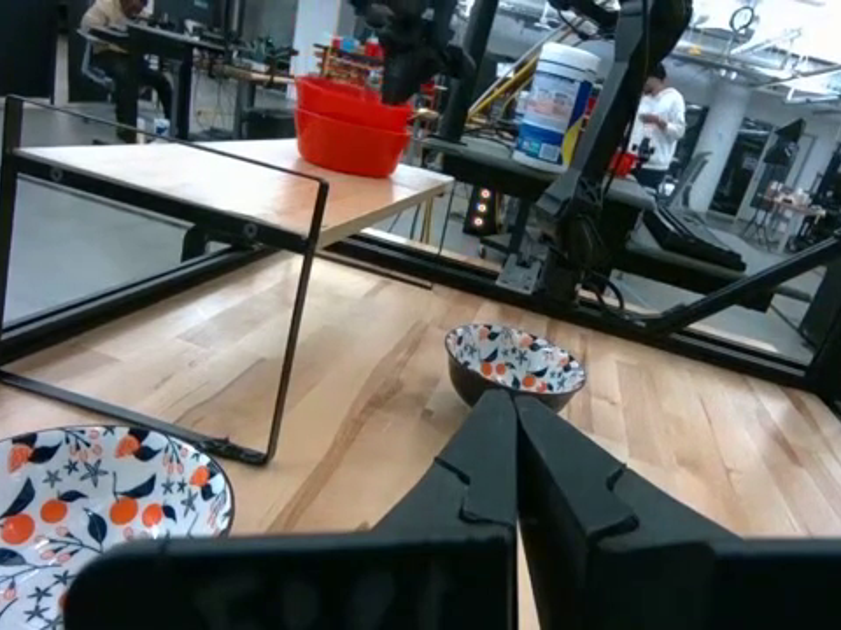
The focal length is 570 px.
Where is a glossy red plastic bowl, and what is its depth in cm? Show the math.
Location: (354, 149)
Edges: (296, 134), (400, 158)
Apparent size = √((400 - 296)² + (158 - 134)²) = 107 px
Physical size ≈ 13.1 cm
Distance = focal length · physical size / apparent size = 570 · 13.1 / 107 = 69.8 cm
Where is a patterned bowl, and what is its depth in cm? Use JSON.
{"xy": [44, 497], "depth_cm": 29.7}
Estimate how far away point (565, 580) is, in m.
0.070
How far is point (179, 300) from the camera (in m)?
0.670
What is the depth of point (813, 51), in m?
4.226
